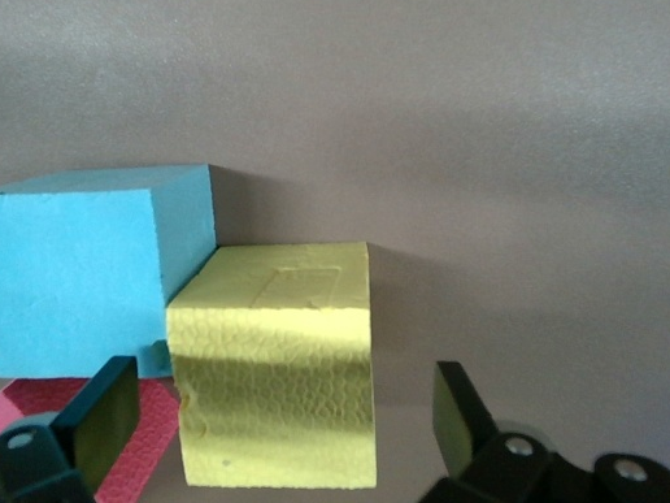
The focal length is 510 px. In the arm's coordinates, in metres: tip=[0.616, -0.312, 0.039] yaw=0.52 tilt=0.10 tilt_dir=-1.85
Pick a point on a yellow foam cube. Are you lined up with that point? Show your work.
Yellow foam cube: at (277, 367)
Where the gripper would land: (286, 387)
Gap right in the image ≈ 0.000 m
Gap up in the image ≈ 0.016 m
Image right, in the arm's axes = (cos(yaw), sin(yaw)) = (cos(0.52), sin(0.52)) = (0.868, 0.497)
Image up, in the arm's axes = (-sin(yaw), cos(yaw)) = (-0.497, 0.868)
Move = gap right * image right + gap up * image up = 0.000 * (0.868, 0.497) + 0.016 * (-0.497, 0.868) = (-0.008, 0.014) m
New position = tip + move = (0.616, -0.312) + (-0.008, 0.014) = (0.608, -0.298) m
Length of the move = sqrt((-0.008)^2 + 0.014^2) = 0.016 m
Lined up (within 0.02 m)? 0.016 < 0.02, so yes
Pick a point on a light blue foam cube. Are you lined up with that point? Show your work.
Light blue foam cube: at (82, 261)
Where the gripper would land: (286, 387)
Gap right in the image ≈ -0.058 m
Gap up in the image ≈ 0.046 m
Image right, in the arm's axes = (cos(yaw), sin(yaw)) = (cos(0.52), sin(0.52)) = (0.868, 0.497)
Image up, in the arm's axes = (-sin(yaw), cos(yaw)) = (-0.497, 0.868)
Move = gap right * image right + gap up * image up = -0.058 * (0.868, 0.497) + 0.046 * (-0.497, 0.868) = (-0.073, 0.011) m
New position = tip + move = (0.616, -0.312) + (-0.073, 0.011) = (0.543, -0.301) m
Length of the move = sqrt((-0.073)^2 + 0.011^2) = 0.074 m
Lined up (within 0.02 m)? 0.074 >= 0.02, so no
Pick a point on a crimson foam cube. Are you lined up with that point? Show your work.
Crimson foam cube: at (147, 441)
Where the gripper would land: (286, 387)
Gap right in the image ≈ -0.058 m
Gap up in the image ≈ -0.036 m
Image right, in the arm's axes = (cos(yaw), sin(yaw)) = (cos(0.52), sin(0.52)) = (0.868, 0.497)
Image up, in the arm's axes = (-sin(yaw), cos(yaw)) = (-0.497, 0.868)
Move = gap right * image right + gap up * image up = -0.058 * (0.868, 0.497) + (-0.036) * (-0.497, 0.868) = (-0.032, -0.060) m
New position = tip + move = (0.616, -0.312) + (-0.032, -0.060) = (0.584, -0.372) m
Length of the move = sqrt((-0.032)^2 + (-0.060)^2) = 0.068 m
Lined up (within 0.02 m)? 0.068 >= 0.02, so no
